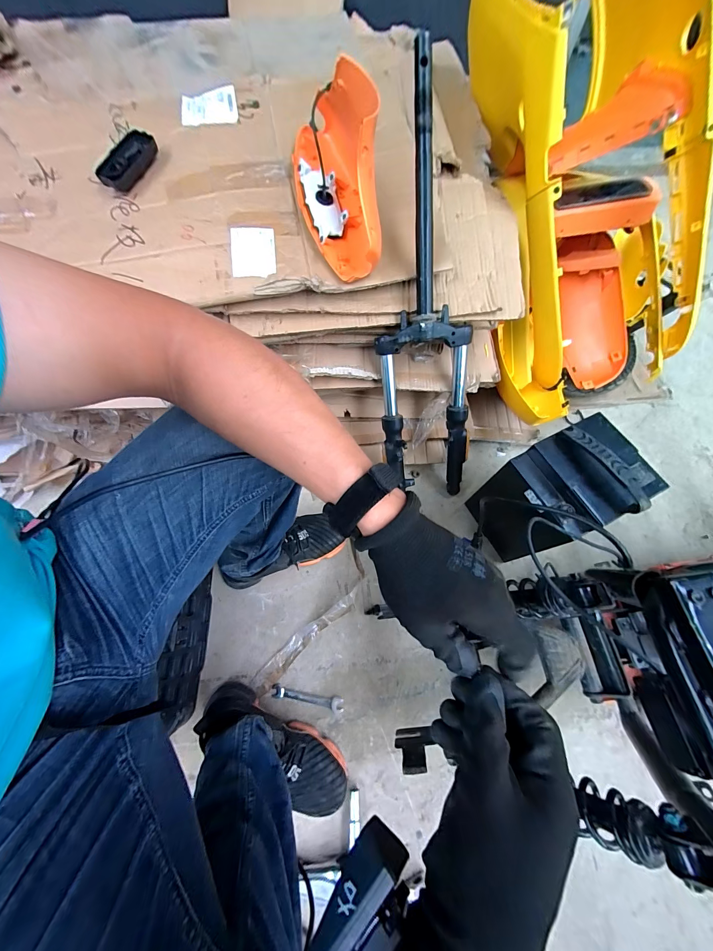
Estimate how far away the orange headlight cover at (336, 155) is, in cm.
48.7
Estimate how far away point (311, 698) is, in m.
0.584
